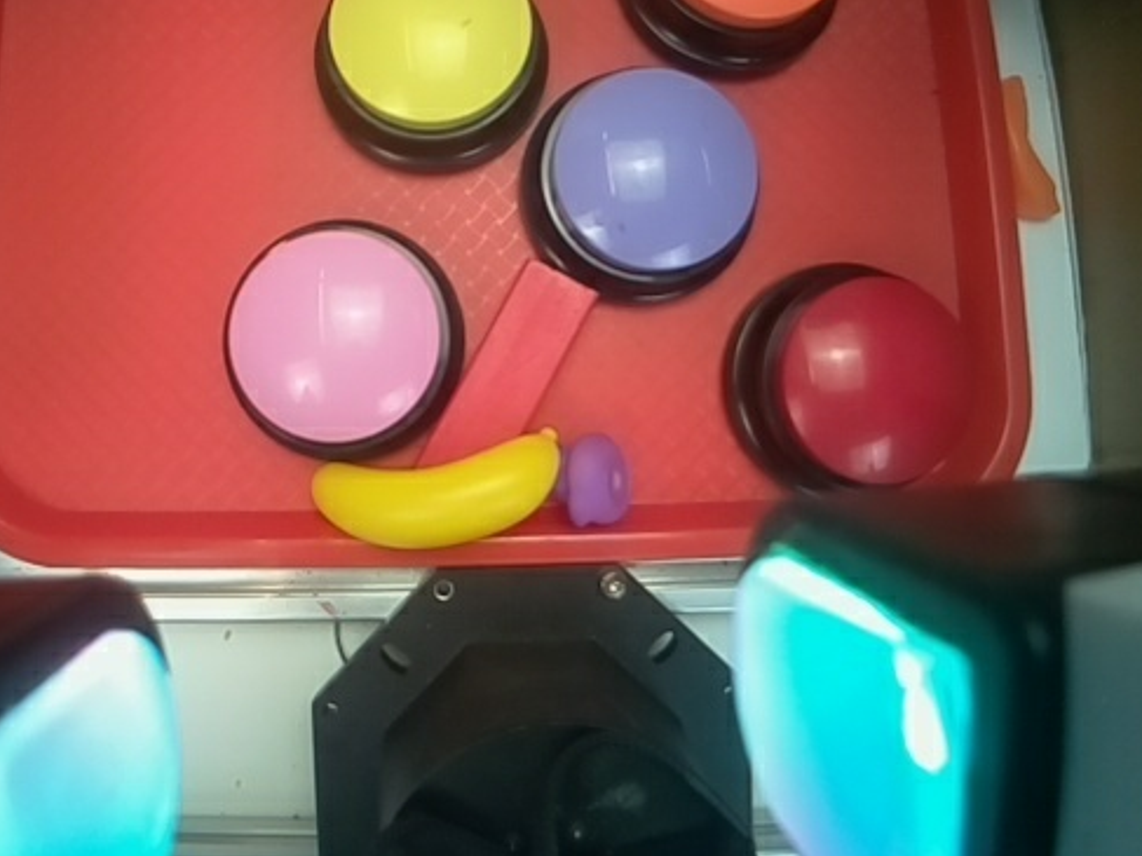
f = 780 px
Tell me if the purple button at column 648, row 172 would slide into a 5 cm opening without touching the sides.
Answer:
no
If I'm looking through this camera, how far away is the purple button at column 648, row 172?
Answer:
26 cm from the camera.
